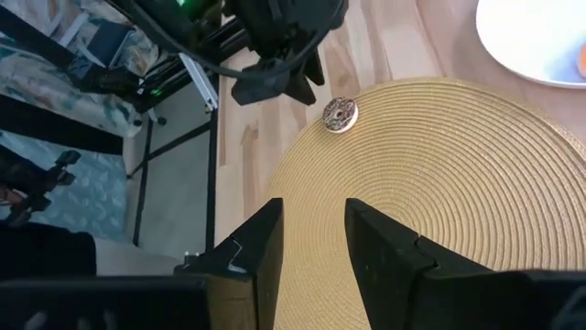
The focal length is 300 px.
Q1. If the end effector travels 10 cm straight along where it's pointed, does it stop short of the white plate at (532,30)? Yes or no?
A1. Yes

Q2. Looking at this photo, what's the depth of the sprinkled chocolate donut? Answer in centimetres. No need to be exact.
A2. 38 cm

Q3. Does the sprinkled chocolate donut appear on the left or right relative to the tool tip?
A3. Right

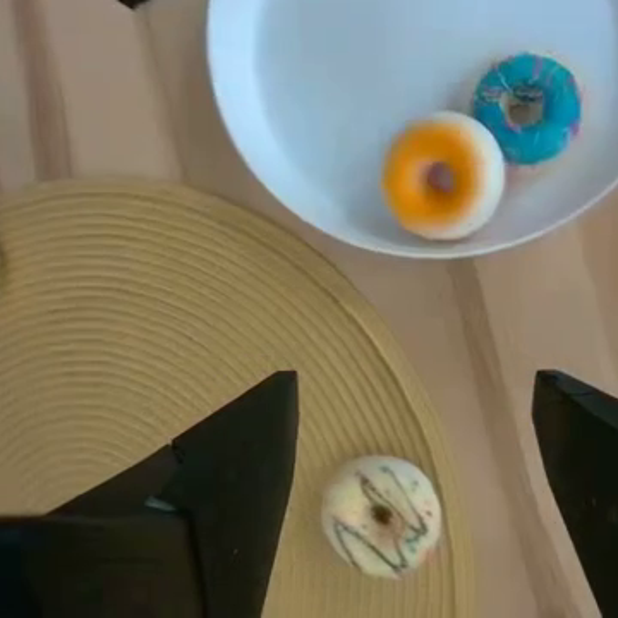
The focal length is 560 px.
Q4. If the end effector travels 30 cm straight along where it's pointed, does it stop short of the white plate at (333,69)? Yes or no?
A4. No

Q5. Looking at this photo, what's the depth of the small blue donut at (527,93)? Answer in centimetres. No need to be exact.
A5. 22 cm

Q6. Does the white plate appear on the left or right relative to the tool tip?
A6. Left

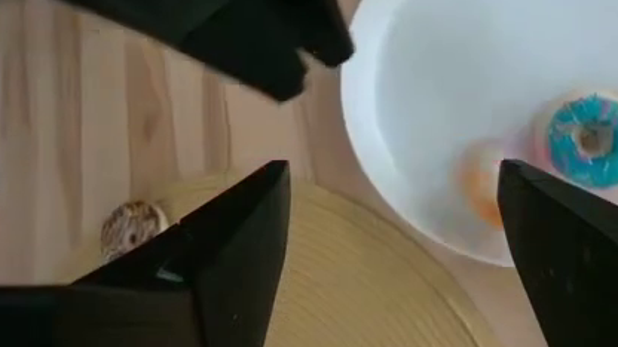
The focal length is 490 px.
Q7. If the end effector travels 6 cm straight along where it's pointed, does it stop short of the small blue donut? Yes or no?
A7. Yes

Q8. Does the small blue donut appear on the left or right relative to the tool tip?
A8. Right

